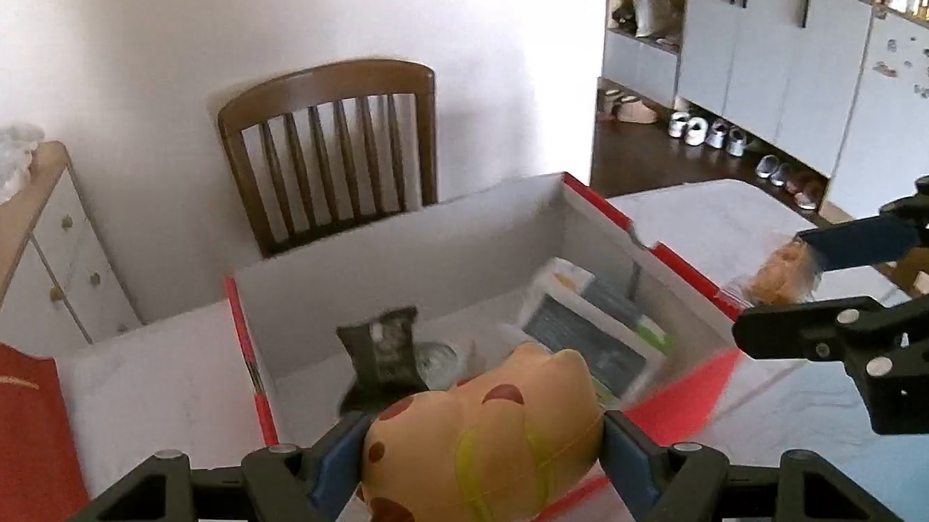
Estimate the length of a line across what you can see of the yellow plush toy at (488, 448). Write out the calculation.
Real size ≈ 6.7 cm
Edges: (367, 504), (596, 399)
Size in pixels = √((596 − 367)² + (504 − 399)²) = 252 px
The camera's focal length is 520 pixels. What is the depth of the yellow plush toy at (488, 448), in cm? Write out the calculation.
Distance = focal length × real size ÷ size in pixels = 520 × 6.7 ÷ 252 = 13.8 cm
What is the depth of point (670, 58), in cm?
244.2
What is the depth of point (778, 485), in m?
0.078
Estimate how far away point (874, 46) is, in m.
1.404
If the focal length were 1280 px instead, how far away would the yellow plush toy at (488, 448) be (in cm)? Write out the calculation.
Distance = focal length × real size ÷ size in pixels = 1280 × 6.7 ÷ 252 = 34.0 cm
